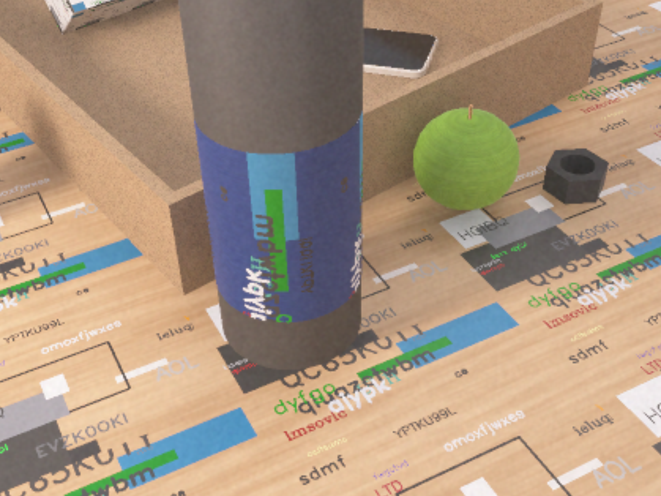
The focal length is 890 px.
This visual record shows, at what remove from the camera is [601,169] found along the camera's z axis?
0.64 meters

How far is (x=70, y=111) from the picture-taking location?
0.61 m

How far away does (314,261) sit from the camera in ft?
1.57

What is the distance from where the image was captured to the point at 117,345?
1.795 ft

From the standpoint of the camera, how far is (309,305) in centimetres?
49.8

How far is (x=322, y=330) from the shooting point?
51.6 centimetres

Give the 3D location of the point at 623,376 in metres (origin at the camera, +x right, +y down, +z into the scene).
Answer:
(0.168, 0.074, 0.524)

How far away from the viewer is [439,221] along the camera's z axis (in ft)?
2.08

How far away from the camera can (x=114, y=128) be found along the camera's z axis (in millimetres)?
728

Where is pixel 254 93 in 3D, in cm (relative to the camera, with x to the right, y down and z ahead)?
(-3.5, -7.1, 40.8)

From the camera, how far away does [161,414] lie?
506 mm
